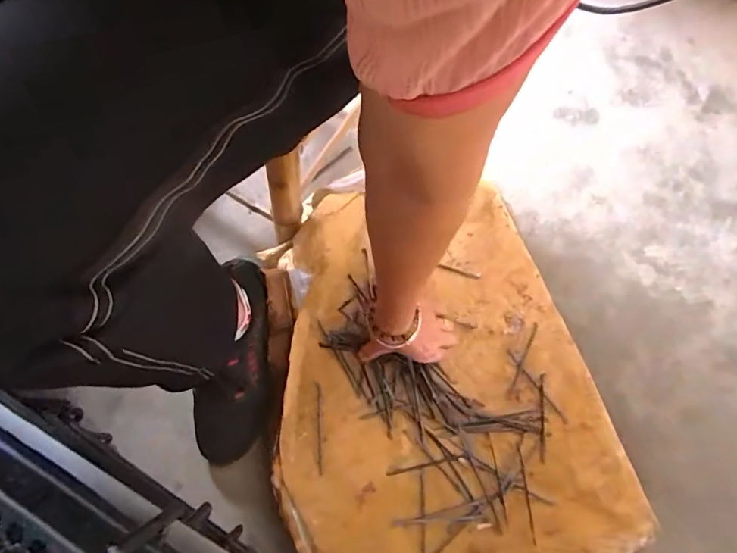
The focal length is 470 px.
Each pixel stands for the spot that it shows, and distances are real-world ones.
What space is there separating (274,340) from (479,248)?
0.32m

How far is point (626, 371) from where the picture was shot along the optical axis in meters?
0.69

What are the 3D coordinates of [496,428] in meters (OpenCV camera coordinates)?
(0.161, 0.195, 0.631)

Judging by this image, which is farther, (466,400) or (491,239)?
(491,239)

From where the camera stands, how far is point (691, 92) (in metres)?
0.86

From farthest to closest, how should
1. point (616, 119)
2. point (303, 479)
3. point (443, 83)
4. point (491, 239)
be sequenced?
point (616, 119) → point (491, 239) → point (303, 479) → point (443, 83)

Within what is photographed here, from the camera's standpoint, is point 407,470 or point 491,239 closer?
point 407,470

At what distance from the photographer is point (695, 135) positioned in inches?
32.37

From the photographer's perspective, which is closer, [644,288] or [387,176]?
[387,176]

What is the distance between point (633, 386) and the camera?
679 mm

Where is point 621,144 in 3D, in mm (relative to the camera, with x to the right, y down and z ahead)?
(405, -215, 811)

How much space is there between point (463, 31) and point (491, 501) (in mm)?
566

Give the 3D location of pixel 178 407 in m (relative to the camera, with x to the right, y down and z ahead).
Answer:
(-0.254, 0.175, 0.605)

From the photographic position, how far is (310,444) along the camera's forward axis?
58.0 centimetres

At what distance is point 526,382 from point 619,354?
144 mm

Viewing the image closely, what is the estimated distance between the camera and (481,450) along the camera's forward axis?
2.031 feet

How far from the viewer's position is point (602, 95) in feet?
2.74

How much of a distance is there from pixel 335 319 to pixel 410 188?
1.158 feet

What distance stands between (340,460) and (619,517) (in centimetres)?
32.3

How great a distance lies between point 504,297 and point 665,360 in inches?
9.06

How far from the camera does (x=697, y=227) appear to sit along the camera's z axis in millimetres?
774

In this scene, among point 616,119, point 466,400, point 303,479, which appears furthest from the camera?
point 616,119

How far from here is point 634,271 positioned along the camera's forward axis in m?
0.73
